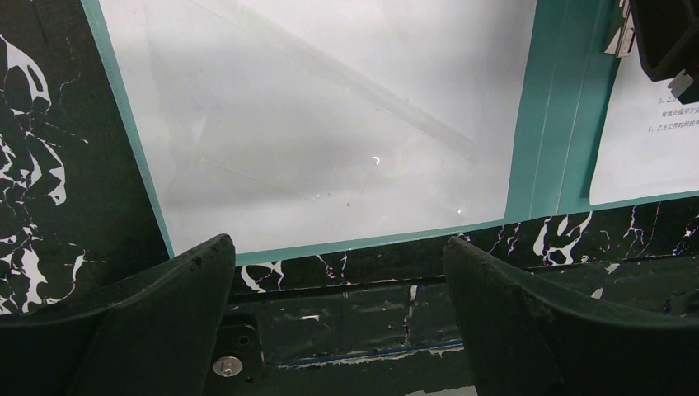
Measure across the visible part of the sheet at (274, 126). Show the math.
Physical size ~ 20.8 cm
Edges: (137, 126), (514, 126)
Size in the image = 514 - 137 = 377 px
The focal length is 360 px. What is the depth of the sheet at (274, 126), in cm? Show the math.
Distance from the camera = focal length * physical size / size in the image = 360 * 20.8 / 377 = 19.9 cm
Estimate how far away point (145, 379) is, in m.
0.084
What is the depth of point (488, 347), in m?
0.106
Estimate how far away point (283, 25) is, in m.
0.168
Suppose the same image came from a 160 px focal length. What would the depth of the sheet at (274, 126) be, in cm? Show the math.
Distance from the camera = focal length * physical size / size in the image = 160 * 20.8 / 377 = 8.8 cm
